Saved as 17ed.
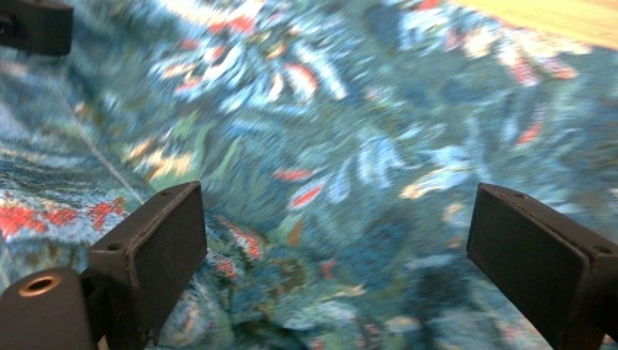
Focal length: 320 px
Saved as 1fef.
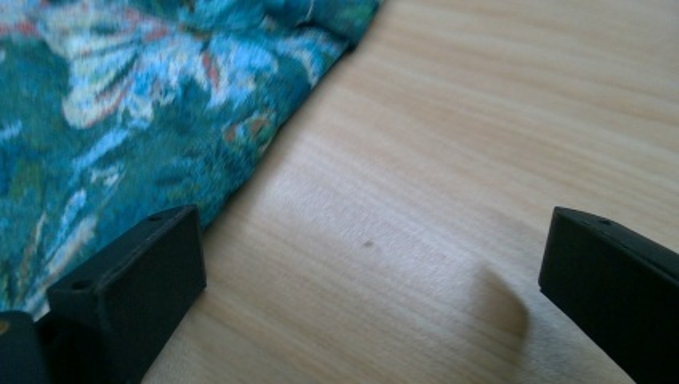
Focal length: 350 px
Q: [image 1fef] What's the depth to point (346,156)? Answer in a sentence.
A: The distance from the camera to point (346,156) comes out to 122 millimeters.
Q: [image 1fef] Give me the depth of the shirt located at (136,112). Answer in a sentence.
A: Measured from the camera, the shirt located at (136,112) is 114 millimeters away.
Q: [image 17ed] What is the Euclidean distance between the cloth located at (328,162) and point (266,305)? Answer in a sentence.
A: Measured in 3D, the distance from the cloth located at (328,162) to point (266,305) is 60 millimeters.
